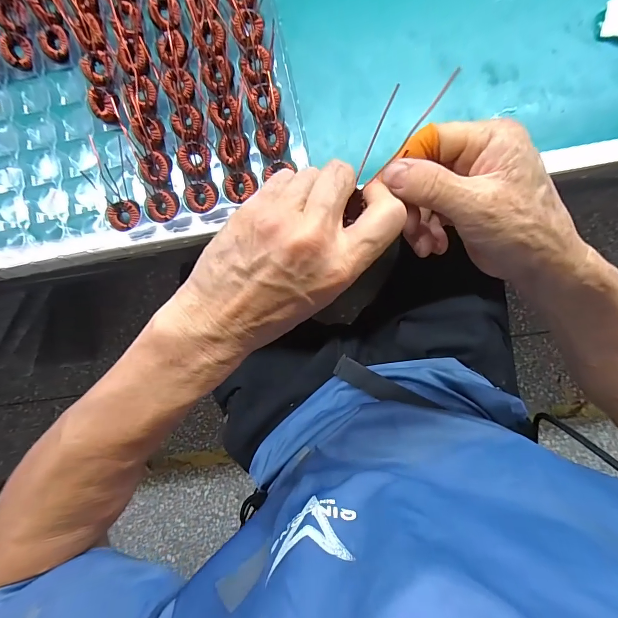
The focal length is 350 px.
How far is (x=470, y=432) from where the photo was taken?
0.29 meters

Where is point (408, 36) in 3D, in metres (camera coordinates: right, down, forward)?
(0.088, -0.239, 0.310)

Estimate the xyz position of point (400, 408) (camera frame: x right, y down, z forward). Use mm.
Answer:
(89, 96, 332)

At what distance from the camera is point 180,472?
39.43 inches

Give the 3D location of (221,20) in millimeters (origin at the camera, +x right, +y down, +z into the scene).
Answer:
(-74, -246, 305)

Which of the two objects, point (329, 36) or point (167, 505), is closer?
point (329, 36)

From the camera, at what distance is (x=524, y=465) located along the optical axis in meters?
0.25

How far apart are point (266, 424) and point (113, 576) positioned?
22.9cm

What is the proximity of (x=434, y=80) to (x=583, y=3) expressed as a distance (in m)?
0.14

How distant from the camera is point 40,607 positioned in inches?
7.34

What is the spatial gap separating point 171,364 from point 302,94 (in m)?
0.26

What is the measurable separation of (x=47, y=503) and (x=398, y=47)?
16.72 inches

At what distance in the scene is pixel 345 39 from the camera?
1.040 feet

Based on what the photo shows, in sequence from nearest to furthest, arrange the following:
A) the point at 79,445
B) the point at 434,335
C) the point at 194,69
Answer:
1. the point at 79,445
2. the point at 194,69
3. the point at 434,335

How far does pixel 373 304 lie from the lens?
20.56 inches

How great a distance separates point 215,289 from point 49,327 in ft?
3.11

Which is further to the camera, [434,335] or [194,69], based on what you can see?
[434,335]

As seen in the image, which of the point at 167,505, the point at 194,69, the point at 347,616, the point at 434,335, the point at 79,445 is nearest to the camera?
the point at 347,616

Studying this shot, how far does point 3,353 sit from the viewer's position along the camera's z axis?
824mm

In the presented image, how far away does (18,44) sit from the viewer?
0.32m

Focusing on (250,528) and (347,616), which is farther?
(250,528)

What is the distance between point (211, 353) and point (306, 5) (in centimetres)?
32.9

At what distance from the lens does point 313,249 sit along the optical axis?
0.543 feet
